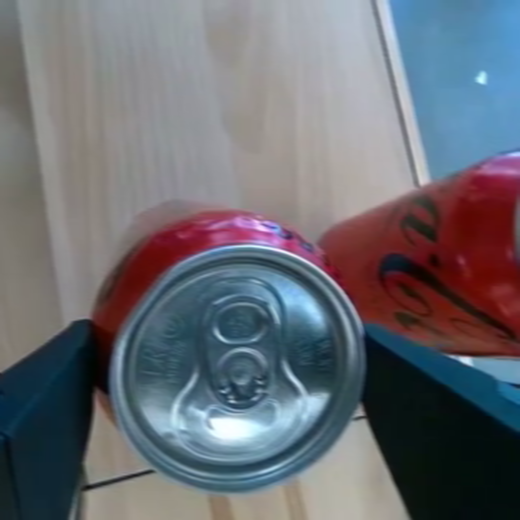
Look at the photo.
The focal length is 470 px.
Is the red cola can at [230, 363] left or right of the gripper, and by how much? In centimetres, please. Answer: My estimate is 0.3 centimetres left.
